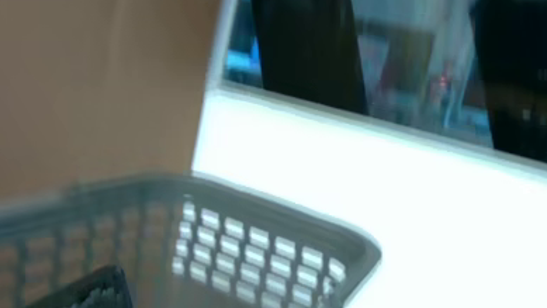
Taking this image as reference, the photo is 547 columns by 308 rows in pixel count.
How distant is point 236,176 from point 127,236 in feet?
1.073

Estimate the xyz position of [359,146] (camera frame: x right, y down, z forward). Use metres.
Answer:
(0.143, -0.012, 0.744)

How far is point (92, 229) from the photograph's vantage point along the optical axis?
50.2 cm

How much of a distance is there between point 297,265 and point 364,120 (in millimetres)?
325

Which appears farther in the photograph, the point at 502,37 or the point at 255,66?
the point at 255,66

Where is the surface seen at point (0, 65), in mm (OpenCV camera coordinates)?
(-291, -97, 536)

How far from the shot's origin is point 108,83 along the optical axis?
66.7 cm

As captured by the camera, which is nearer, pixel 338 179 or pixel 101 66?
pixel 101 66

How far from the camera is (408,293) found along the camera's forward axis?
0.720 metres

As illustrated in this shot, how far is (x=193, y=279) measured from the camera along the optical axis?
23.66 inches

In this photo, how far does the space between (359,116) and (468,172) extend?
20.9 cm

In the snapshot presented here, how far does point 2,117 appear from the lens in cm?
55.6

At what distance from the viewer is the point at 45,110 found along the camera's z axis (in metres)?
0.598

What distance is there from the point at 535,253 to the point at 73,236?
595 mm

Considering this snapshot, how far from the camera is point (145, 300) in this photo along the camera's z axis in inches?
23.80

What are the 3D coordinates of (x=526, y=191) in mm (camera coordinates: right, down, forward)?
(371, 57, 626)

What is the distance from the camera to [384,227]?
0.731 meters

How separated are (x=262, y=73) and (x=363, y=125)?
0.222 m

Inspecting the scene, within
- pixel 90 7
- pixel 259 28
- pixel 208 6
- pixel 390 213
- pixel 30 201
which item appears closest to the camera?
pixel 30 201

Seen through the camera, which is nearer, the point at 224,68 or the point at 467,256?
the point at 467,256

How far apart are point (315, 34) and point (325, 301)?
0.539 m

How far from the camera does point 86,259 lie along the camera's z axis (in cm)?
50.8

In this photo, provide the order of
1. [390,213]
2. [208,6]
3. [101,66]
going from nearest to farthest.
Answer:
[101,66], [390,213], [208,6]
